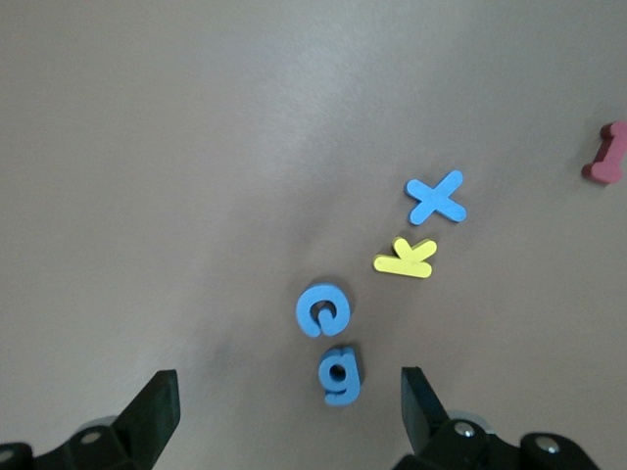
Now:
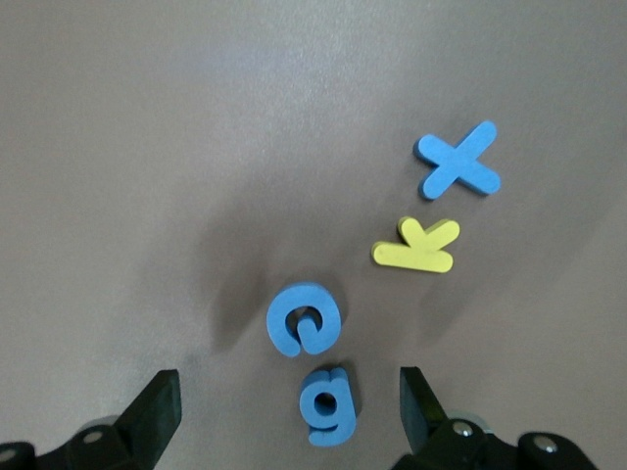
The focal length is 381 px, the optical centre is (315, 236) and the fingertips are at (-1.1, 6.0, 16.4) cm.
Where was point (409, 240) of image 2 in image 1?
[400, 254]
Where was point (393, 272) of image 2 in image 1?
[388, 277]
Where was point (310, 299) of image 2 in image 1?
[327, 295]
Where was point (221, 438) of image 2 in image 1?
[260, 398]
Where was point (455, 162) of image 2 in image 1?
[433, 198]
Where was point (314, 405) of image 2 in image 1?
[329, 374]
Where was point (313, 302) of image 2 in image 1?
[330, 297]
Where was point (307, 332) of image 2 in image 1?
[325, 319]
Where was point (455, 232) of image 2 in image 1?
[433, 249]
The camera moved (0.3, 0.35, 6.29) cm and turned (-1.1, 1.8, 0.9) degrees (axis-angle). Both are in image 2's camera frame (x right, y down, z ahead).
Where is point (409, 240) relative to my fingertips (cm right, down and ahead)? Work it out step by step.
In image 1: (400, 254)
Lens distortion: small
With the camera's turn undone = (400, 254) rotated by (1.1, -1.8, -0.9) degrees = (388, 245)
Disparity in x = 388 − 409 = -21 px
Pixels from centre = 388 − 315 = 73 px
Depth = (focal length × move right − pixels from centre × move ahead) / disparity = (381 × 0.3 − 73 × 6.29) / (-21) = (114.3 − 459.17) / (-21) = -344.87 / (-21) = 16.4 cm
Right of the camera = (x − centre x) × depth / focal length = (409 − 315) × 16.4 / 381 = 4.0 cm
Down from the camera = (y − centre y) × depth / focal length = (240 − 236) × 16.4 / 381 = 0.2 cm
From the fingertips = (right, down, depth) − fingertips = (4.0, 0.2, 16.4) − (-1.1, 6.0, 16.4) = (5.1, -5.8, 0.0) cm
Is that point where the fingertips would close? no
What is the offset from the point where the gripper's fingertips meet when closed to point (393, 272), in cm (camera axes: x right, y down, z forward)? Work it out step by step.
In image 1: (388, 277)
Lens distortion: small
With the camera's turn undone = (388, 277) rotated by (1.1, -1.8, -0.9) degrees = (376, 268)
Disparity in x = 376 − 393 = -17 px
Pixels from centre = 376 − 315 = 61 px
Depth = (focal length × move right − pixels from centre × move ahead) / disparity = (381 × 0.3 − 61 × 6.29) / (-17) = (114.3 − 383.69) / (-17) = -269.39 / (-17) = 15.8 cm
Right of the camera = (x − centre x) × depth / focal length = (393 − 315) × 15.8 / 381 = 3.2 cm
Down from the camera = (y − centre y) × depth / focal length = (272 − 236) × 15.8 / 381 = 1.5 cm
From the fingertips = (right, down, depth) − fingertips = (3.2, 1.5, 15.8) − (-1.1, 6.0, 16.4) = (4.3, -4.5, -0.6) cm
Is that point where the fingertips would close? no
